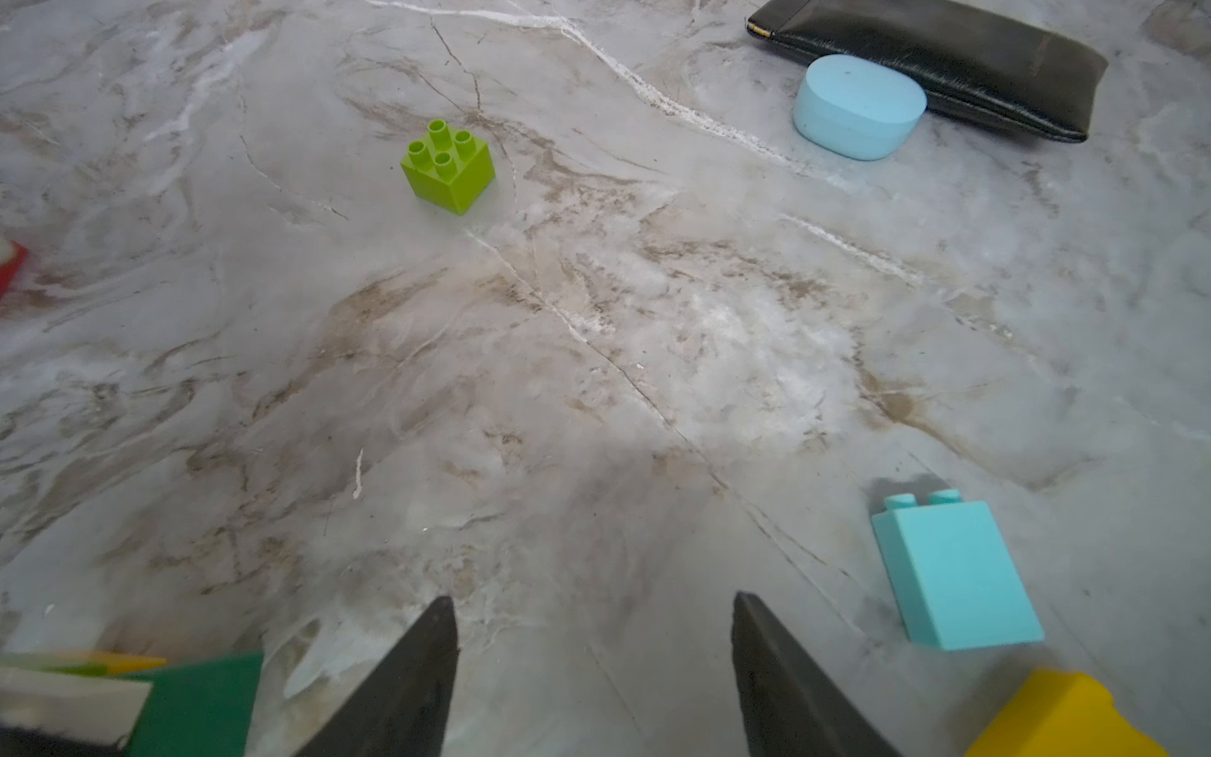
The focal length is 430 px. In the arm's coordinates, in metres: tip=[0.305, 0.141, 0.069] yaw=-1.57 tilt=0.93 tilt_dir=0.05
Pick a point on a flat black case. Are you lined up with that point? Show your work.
Flat black case: pixel (936, 64)
Where the gripper would land, going straight down: (607, 614)
Error right in the image ≈ 0.170 m
Error up in the image ≈ 0.237 m
Image right, in the arm's axes = (cos(yaw), sin(yaw)) = (cos(-1.57), sin(-1.57)) = (0.001, -1.000)
Image up, in the arm's axes = (-sin(yaw), cos(yaw)) = (1.000, 0.001)
Move = error right × image right + error up × image up = 0.170 × (0.001, -1.000) + 0.237 × (1.000, 0.001) = (0.237, -0.170) m
Target = tip + move = (0.305, 0.141) + (0.237, -0.170) = (0.542, -0.029) m
Length of the move = √(0.237² + (-0.170)²) = 0.292 m
Lined up (within 0.02 m)? 0.292 ≥ 0.02, so no
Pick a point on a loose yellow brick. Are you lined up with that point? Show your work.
Loose yellow brick: pixel (1062, 715)
Where the gripper would land, going straight down: (607, 614)
Error right in the image ≈ 0.128 m
Error up in the image ≈ -0.021 m
Image right, in the arm's axes = (cos(yaw), sin(yaw)) = (cos(-1.57), sin(-1.57)) = (0.001, -1.000)
Image up, in the arm's axes = (-sin(yaw), cos(yaw)) = (1.000, 0.001)
Move = error right × image right + error up × image up = 0.128 × (0.001, -1.000) + (-0.021) × (1.000, 0.001) = (-0.021, -0.128) m
Target = tip + move = (0.305, 0.141) + (-0.021, -0.128) = (0.284, 0.013) m
Length of the move = √((-0.021)² + (-0.128)²) = 0.130 m
Lined up (within 0.02 m)? 0.130 ≥ 0.02, so no
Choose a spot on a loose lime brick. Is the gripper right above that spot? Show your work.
Loose lime brick: pixel (448, 166)
Where the gripper would land, going straight down: (607, 614)
Error right in the image ≈ -0.075 m
Error up in the image ≈ 0.176 m
Image right, in the arm's axes = (cos(yaw), sin(yaw)) = (cos(-1.57), sin(-1.57)) = (0.001, -1.000)
Image up, in the arm's axes = (-sin(yaw), cos(yaw)) = (1.000, 0.001)
Move = error right × image right + error up × image up = -0.075 × (0.001, -1.000) + 0.176 × (1.000, 0.001) = (0.176, 0.075) m
Target = tip + move = (0.305, 0.141) + (0.176, 0.075) = (0.481, 0.216) m
Length of the move = √(0.176² + 0.075²) = 0.191 m
Lined up (within 0.02 m)? 0.191 ≥ 0.02, so no
